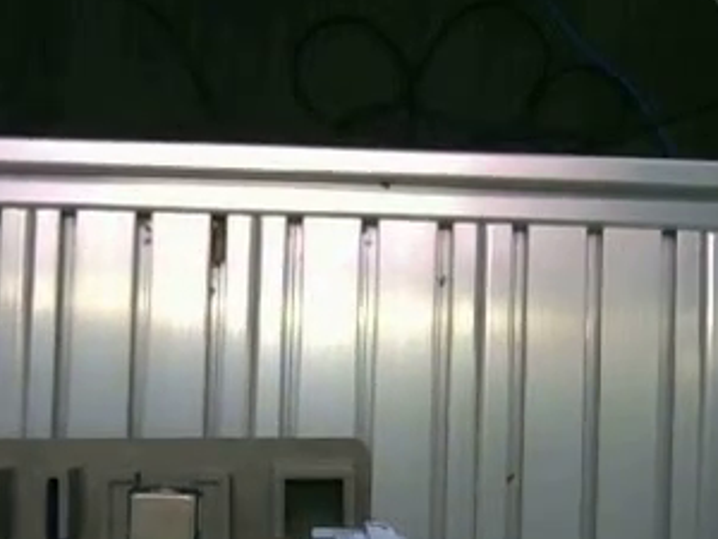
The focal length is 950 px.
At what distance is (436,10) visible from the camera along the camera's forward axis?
141.0cm

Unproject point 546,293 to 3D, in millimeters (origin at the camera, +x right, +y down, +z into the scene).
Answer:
(100, 14, 510)

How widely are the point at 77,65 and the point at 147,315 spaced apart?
977 millimetres

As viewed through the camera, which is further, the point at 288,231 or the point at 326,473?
the point at 288,231

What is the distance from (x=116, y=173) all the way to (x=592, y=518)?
1.027ft

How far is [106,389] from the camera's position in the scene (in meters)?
0.491

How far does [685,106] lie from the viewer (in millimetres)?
1406

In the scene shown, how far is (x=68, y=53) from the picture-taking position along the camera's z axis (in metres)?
1.385

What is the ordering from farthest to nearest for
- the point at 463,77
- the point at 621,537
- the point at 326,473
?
the point at 463,77 > the point at 621,537 > the point at 326,473

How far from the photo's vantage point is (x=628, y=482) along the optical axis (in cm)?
49.4

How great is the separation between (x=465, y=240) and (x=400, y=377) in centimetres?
8.0

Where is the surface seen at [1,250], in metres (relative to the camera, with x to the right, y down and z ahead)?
(-0.191, -0.010, 0.504)

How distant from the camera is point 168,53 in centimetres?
138.9

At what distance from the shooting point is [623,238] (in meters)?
0.517

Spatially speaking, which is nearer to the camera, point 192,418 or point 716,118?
point 192,418

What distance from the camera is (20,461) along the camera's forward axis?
0.474m

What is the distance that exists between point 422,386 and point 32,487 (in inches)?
8.22

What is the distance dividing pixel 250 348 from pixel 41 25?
104.9 cm

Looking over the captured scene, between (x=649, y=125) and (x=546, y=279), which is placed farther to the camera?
(x=649, y=125)

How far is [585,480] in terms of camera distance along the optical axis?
0.495 metres

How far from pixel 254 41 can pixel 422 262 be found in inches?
37.67

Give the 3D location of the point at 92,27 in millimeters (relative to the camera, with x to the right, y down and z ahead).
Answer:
(-381, -341, 1392)

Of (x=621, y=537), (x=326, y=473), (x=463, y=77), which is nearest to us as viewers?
(x=326, y=473)
